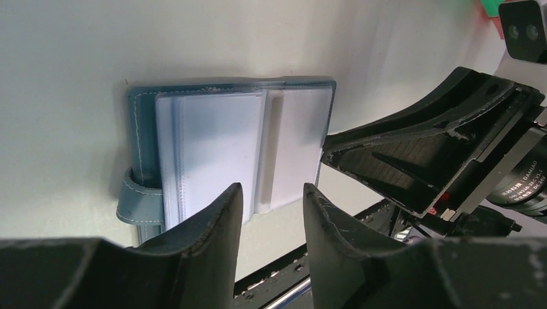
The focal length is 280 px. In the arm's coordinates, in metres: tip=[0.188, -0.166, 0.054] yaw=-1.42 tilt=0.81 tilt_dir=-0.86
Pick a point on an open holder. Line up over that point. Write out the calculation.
Open holder: pixel (232, 147)
Spot straight below the gripper: (230, 161)
Gap right in the image: about 0.002 m
Gap up in the image: about 0.009 m
Image right, in the arm's axes = (cos(yaw), sin(yaw)) = (cos(-1.42), sin(-1.42)) = (0.150, -0.989)
Image up, in the arm's axes = (-sin(yaw), cos(yaw)) = (0.989, 0.150)
Move = gap right * image right + gap up * image up = 0.002 * (0.150, -0.989) + 0.009 * (0.989, 0.150) = (0.009, -0.001) m
New position = tip + move = (0.188, -0.166) + (0.009, -0.001) = (0.197, -0.167) m
Length of the move = sqrt(0.009^2 + (-0.001)^2) = 0.009 m
Lined up already (within 0.02 m)? 0.009 < 0.02, so yes
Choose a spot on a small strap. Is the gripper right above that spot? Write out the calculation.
Small strap: pixel (131, 200)
Spot straight below the gripper: (230, 161)
Gap right in the image: about -0.061 m
Gap up in the image: about 0.003 m
Image right, in the arm's axes = (cos(yaw), sin(yaw)) = (cos(-1.42), sin(-1.42)) = (0.150, -0.989)
Image up, in the arm's axes = (-sin(yaw), cos(yaw)) = (0.989, 0.150)
Move = gap right * image right + gap up * image up = -0.061 * (0.150, -0.989) + 0.003 * (0.989, 0.150) = (-0.006, 0.061) m
New position = tip + move = (0.188, -0.166) + (-0.006, 0.061) = (0.182, -0.105) m
Length of the move = sqrt((-0.006)^2 + 0.061^2) = 0.061 m
Lined up (within 0.02 m)? 0.061 >= 0.02, so no
